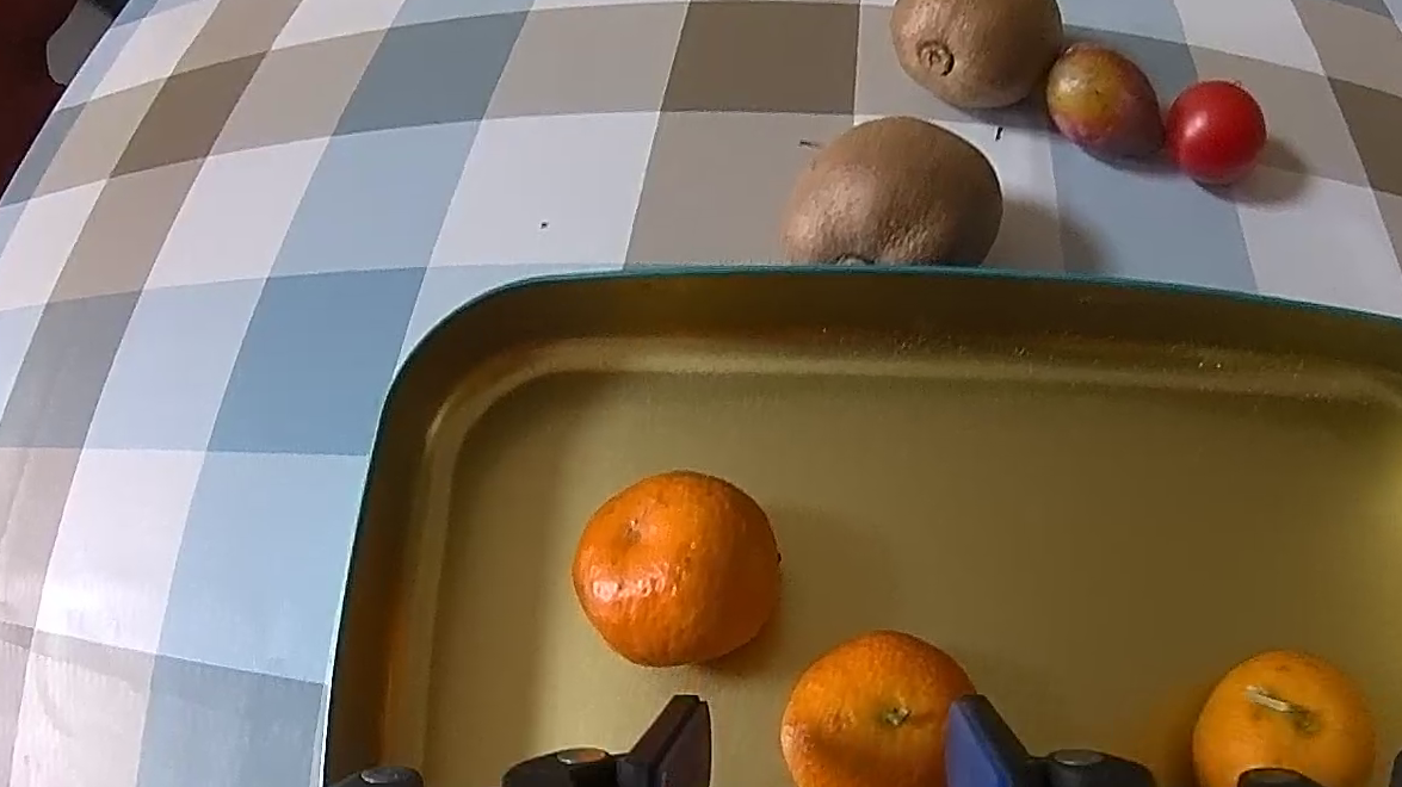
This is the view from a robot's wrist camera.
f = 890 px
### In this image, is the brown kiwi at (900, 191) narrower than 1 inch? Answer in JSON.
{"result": false}

